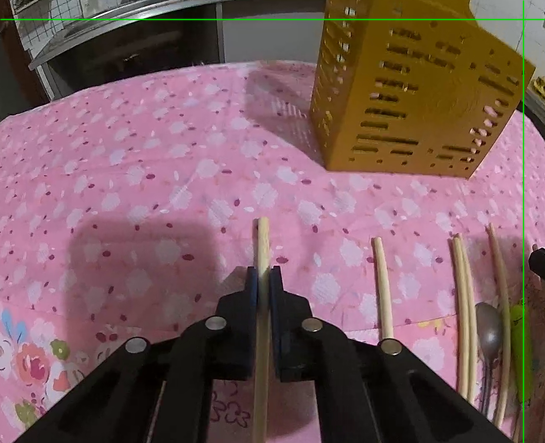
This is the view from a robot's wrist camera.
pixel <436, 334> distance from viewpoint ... 11.6 centimetres
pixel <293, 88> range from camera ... 22.8 centimetres
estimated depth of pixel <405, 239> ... 14.8 centimetres
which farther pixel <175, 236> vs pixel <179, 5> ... Pixel <179, 5>
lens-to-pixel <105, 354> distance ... 10.1 centimetres
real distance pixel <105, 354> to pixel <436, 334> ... 18.4 centimetres
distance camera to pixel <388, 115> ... 13.4 centimetres
